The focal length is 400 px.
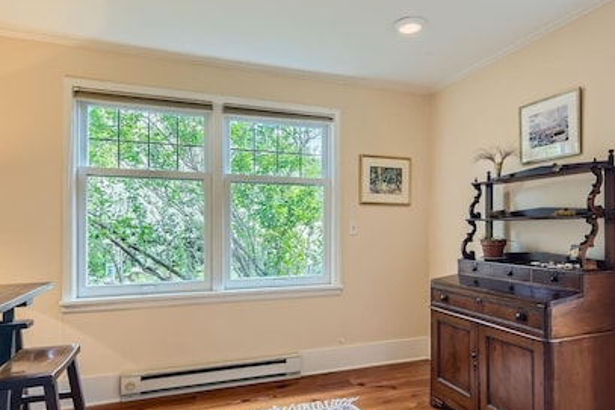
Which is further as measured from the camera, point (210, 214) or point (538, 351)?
point (210, 214)

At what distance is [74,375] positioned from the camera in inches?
68.8

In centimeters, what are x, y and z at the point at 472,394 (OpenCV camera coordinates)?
(95, 110, 231)

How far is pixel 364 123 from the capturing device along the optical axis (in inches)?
137

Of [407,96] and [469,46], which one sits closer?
[469,46]

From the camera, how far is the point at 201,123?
3.04 metres

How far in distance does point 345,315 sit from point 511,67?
2.17 metres

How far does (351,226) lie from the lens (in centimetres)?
337

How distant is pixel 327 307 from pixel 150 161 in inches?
69.4

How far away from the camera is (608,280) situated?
6.84 feet

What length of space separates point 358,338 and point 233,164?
5.76 feet

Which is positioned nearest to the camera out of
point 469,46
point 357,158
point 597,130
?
point 597,130

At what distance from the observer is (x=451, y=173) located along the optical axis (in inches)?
136

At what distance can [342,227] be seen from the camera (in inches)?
131

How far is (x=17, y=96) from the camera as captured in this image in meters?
2.51

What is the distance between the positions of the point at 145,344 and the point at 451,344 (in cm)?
203

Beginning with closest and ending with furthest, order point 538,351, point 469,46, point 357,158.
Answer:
point 538,351, point 469,46, point 357,158

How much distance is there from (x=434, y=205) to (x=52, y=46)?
10.3ft

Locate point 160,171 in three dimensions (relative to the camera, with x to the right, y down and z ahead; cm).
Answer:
(-106, -23, 287)

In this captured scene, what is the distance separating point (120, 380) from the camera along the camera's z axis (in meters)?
2.56

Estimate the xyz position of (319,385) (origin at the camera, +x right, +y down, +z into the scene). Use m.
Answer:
(0.08, 1.34, 2.91)

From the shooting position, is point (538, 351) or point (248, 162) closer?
point (538, 351)

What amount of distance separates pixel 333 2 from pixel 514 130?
151 centimetres
